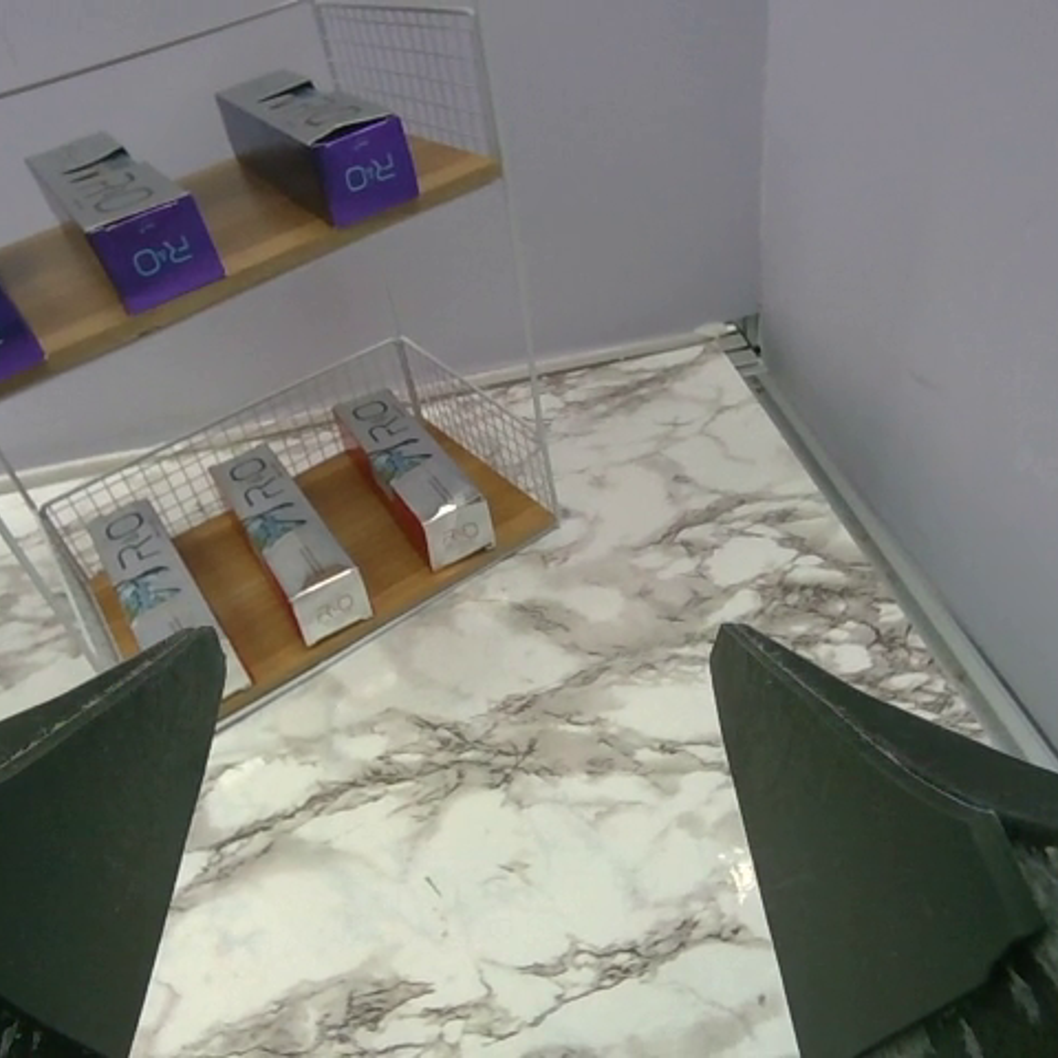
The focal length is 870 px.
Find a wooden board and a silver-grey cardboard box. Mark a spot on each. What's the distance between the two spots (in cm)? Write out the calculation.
Wooden board: at (267, 236), depth ~ 42.4 cm
Silver-grey cardboard box: at (298, 549), depth ~ 55.1 cm
Difference in the image plane ~ 15.7 cm
Depth difference = 55.1 - 42.4 = 12.7 cm
Total distance = sqrt(difference in the image plane**2 + depth difference**2) = sqrt(15.7**2 + 12.7**2) = 20.2 cm
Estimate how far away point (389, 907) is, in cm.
42.3
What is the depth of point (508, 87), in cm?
65.4
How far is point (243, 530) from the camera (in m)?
0.589
